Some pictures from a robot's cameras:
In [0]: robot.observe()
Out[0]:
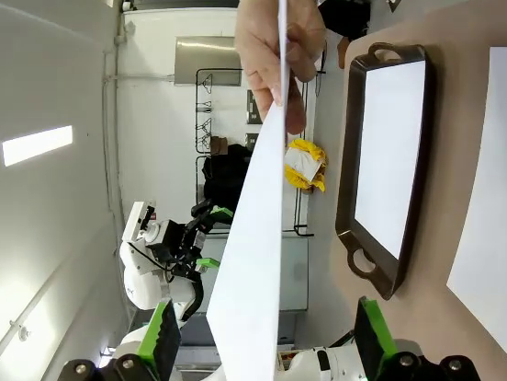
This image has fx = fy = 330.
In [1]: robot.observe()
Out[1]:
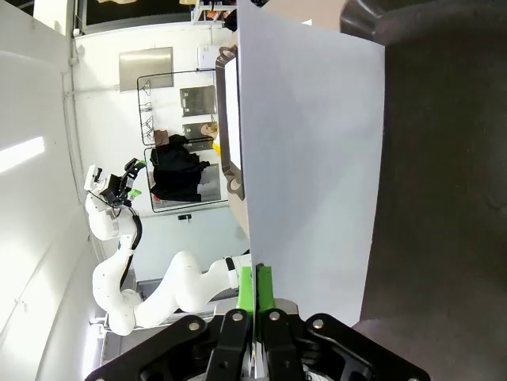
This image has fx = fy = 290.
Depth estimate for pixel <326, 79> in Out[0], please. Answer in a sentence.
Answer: The camera is separated from pixel <326, 79> in Out[0] by 3.68 meters.
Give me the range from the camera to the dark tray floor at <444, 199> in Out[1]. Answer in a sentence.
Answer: The image puts the dark tray floor at <444, 199> in Out[1] at a depth of 0.18 meters.
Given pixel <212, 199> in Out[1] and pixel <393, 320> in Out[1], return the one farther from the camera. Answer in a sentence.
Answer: Comparing pixel <212, 199> in Out[1] with pixel <393, 320> in Out[1], the object at greater depth is pixel <212, 199> in Out[1].
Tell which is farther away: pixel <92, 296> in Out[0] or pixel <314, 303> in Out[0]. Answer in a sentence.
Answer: Between pixel <92, 296> in Out[0] and pixel <314, 303> in Out[0], the more distant from the lens is pixel <314, 303> in Out[0].
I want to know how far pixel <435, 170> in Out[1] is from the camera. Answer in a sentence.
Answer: Along the camera's viewing axis, pixel <435, 170> in Out[1] is 0.18 meters out.
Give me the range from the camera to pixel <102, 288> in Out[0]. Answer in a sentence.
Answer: The estimated depth of pixel <102, 288> in Out[0] from the camera is 3.56 meters.
